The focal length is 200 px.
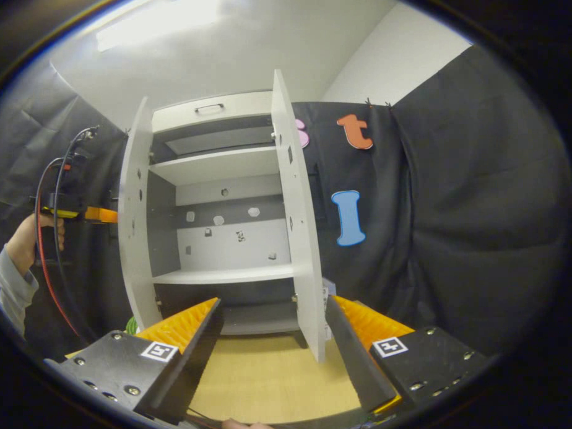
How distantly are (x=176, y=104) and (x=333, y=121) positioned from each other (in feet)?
2.69

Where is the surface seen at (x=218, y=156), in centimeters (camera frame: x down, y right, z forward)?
(-21.6, -21.8, 60.2)

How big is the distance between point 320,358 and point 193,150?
97.5 centimetres

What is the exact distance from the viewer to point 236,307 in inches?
31.59

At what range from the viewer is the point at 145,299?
402mm

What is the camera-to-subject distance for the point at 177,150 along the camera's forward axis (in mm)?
757

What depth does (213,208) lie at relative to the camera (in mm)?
839

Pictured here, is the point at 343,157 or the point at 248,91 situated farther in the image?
the point at 343,157

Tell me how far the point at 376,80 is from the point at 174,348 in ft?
5.87

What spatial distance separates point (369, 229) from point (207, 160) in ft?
2.68

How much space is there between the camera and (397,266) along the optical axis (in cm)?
91.7

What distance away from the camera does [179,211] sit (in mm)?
827

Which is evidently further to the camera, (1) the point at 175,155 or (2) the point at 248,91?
(1) the point at 175,155

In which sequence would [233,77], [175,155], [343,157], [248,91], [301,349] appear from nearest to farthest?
[301,349] → [248,91] → [175,155] → [343,157] → [233,77]

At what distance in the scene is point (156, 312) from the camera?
1.437 feet

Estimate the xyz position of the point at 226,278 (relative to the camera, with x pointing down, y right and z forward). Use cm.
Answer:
(21.4, -17.3, 53.5)

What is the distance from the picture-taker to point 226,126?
66.0 centimetres

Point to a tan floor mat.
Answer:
(270,374)
